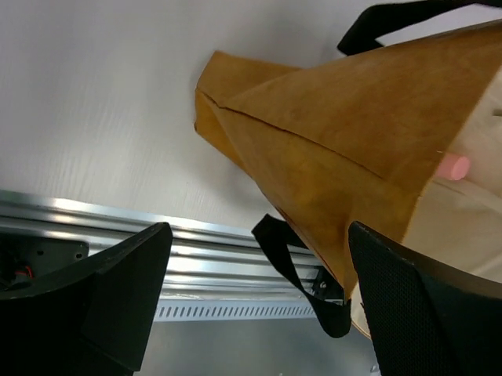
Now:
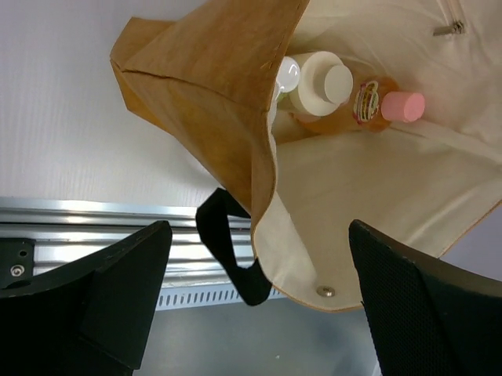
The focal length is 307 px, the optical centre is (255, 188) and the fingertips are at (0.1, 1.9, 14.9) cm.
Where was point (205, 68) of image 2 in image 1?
[349, 142]
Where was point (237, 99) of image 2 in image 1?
[389, 179]
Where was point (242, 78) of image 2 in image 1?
[398, 164]
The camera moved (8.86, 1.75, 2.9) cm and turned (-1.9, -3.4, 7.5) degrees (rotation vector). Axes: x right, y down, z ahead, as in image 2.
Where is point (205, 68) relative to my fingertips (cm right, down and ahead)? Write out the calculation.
In image 1: (349, 142)
Lens distortion: small
Corrected for the turn = (349, 142) rotated by (1.9, 3.4, -7.5) degrees = (362, 117)
Parallax in x = 362 - 205 = 157 px
Pixels from centre = 362 - 255 = 107 px
Depth = (focal length · move right - pixels from centre · move ahead) / parallax = (307 · 8.86 - 107 · 2.9) / 157 = (2720.02 - 310.3) / 157 = 2409.72 / 157 = 15.3 cm
Right of the camera = (x - centre x) · depth / focal length = (205 - 255) · 15.3 / 307 = -2.5 cm
Down from the camera = (y - centre y) · depth / focal length = (68 - 188) · 15.3 / 307 = -6.0 cm
Offset = (right, down, depth) - fingertips = (-2.5, -6.0, 15.3) - (0.1, 1.9, 14.9) = (-2.6, -7.9, 0.4) cm
Between the fingers? no
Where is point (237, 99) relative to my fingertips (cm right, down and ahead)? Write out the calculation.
In image 1: (389, 179)
Lens distortion: small
Corrected for the turn = (389, 179) rotated by (1.9, 3.4, -7.5) degrees = (409, 149)
Parallax in x = 409 - 237 = 172 px
Pixels from centre = 409 - 255 = 154 px
Depth = (focal length · move right - pixels from centre · move ahead) / parallax = (307 · 8.86 - 154 · 2.9) / 172 = (2720.02 - 446.6) / 172 = 2273.42 / 172 = 13.2 cm
Right of the camera = (x - centre x) · depth / focal length = (237 - 255) · 13.2 / 307 = -0.8 cm
Down from the camera = (y - centre y) · depth / focal length = (99 - 188) · 13.2 / 307 = -3.8 cm
Offset = (right, down, depth) - fingertips = (-0.8, -3.8, 13.2) - (0.1, 1.9, 14.9) = (-0.9, -5.7, -1.7) cm
Between the fingers? no
